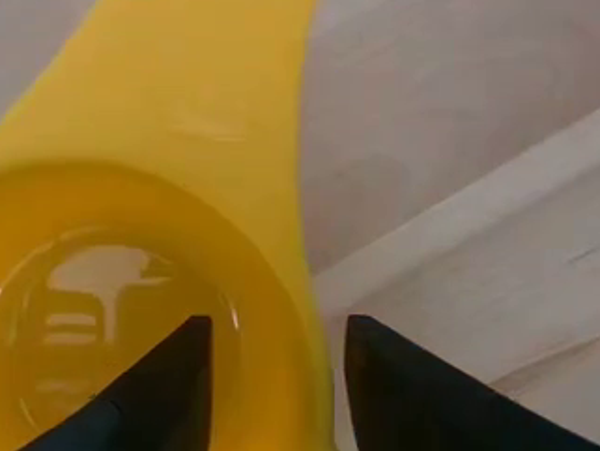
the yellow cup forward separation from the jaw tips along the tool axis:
1.3 cm
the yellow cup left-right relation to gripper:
left
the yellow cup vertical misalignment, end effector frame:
1.7 cm up
